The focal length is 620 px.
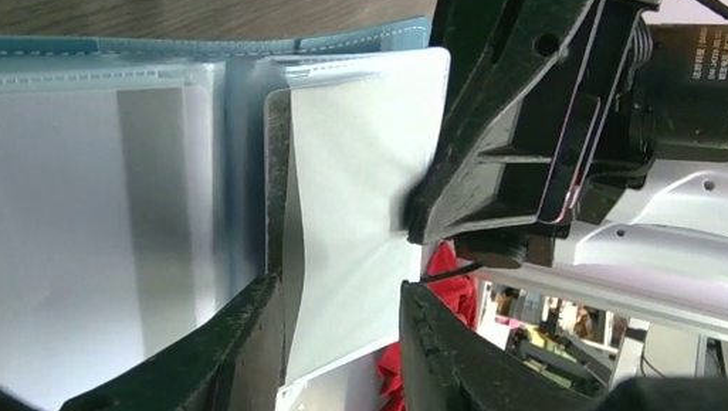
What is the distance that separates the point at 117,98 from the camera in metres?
0.129

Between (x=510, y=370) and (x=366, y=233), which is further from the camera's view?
(x=366, y=233)

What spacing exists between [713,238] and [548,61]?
28.7cm

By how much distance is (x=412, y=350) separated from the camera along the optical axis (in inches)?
4.46

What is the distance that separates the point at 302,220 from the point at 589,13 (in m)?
0.129

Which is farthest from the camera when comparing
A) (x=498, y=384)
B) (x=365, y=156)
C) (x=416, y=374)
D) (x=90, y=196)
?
(x=365, y=156)

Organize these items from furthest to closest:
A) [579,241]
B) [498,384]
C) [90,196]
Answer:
[579,241] → [90,196] → [498,384]

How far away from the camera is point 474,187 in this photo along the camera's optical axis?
20.2cm

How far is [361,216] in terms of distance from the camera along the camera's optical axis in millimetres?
164

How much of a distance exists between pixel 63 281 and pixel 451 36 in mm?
144

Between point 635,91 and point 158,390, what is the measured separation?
0.262 metres

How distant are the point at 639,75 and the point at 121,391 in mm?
266

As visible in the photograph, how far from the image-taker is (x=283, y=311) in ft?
0.489

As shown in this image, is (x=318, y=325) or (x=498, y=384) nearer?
(x=498, y=384)

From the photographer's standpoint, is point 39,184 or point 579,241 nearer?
point 39,184

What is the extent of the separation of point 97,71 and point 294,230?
57 millimetres

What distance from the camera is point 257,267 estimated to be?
158 mm

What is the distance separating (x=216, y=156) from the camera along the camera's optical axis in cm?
14.7

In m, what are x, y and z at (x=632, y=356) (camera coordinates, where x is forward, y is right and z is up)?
(0.955, 0.415, -0.234)

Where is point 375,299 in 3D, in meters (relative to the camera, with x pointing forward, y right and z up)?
(0.181, 0.003, -0.028)

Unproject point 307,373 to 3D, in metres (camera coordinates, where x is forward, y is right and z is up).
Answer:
(0.172, -0.016, -0.047)

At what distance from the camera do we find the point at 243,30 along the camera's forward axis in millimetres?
269

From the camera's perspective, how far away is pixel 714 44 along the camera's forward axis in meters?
0.269
